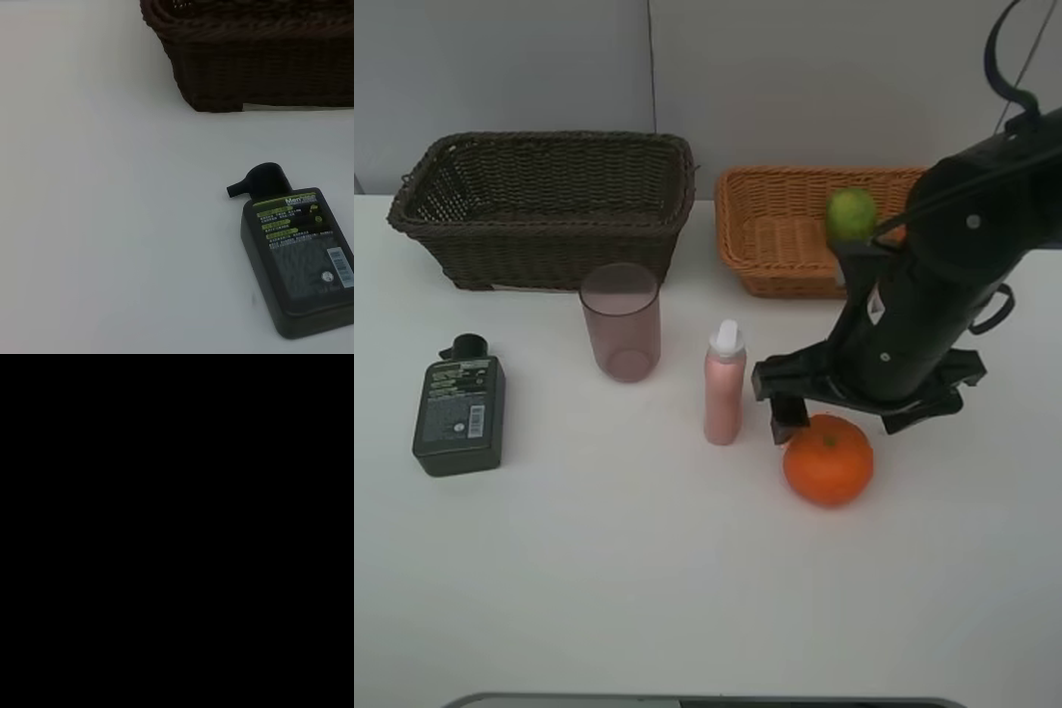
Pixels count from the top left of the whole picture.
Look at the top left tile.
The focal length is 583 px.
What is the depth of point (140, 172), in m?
0.486
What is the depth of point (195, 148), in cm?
50.9
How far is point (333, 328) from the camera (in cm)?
40.4
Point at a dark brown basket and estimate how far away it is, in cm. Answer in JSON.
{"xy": [322, 58], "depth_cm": 48.4}
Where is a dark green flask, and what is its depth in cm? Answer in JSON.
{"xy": [303, 253], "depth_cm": 39.9}
